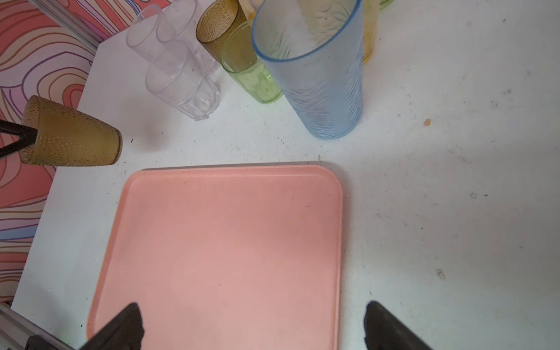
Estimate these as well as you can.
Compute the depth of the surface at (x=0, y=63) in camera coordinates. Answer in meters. 0.491 metres
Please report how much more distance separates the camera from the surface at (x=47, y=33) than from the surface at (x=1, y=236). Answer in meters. 0.104 metres
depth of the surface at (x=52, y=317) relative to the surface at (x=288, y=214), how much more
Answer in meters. 0.102 metres
